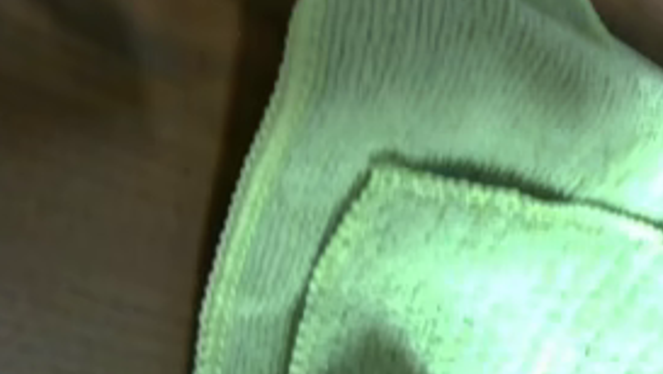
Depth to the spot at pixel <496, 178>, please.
149 millimeters

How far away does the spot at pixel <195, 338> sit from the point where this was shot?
164 millimeters

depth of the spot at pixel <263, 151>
136 millimeters

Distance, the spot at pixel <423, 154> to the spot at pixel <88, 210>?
61 millimeters

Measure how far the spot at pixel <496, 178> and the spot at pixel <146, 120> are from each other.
65 millimeters

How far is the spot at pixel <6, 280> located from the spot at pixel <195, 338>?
37 millimeters

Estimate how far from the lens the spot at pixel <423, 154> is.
142 millimeters

